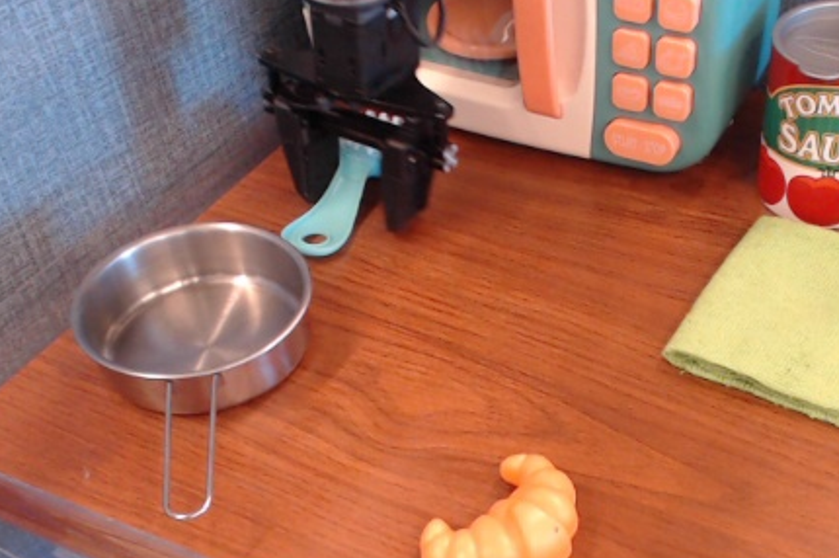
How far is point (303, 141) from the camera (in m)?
0.562
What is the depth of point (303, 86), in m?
0.554
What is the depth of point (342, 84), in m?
0.529
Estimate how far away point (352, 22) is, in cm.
50.6
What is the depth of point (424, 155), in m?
0.540
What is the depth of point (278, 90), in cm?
56.3
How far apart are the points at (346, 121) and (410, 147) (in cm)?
4.1
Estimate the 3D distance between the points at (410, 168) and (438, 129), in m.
0.022
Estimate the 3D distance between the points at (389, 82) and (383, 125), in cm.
2.0
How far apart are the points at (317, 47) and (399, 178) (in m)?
0.066
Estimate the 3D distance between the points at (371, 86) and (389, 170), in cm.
3.8
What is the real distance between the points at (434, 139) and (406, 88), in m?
0.026
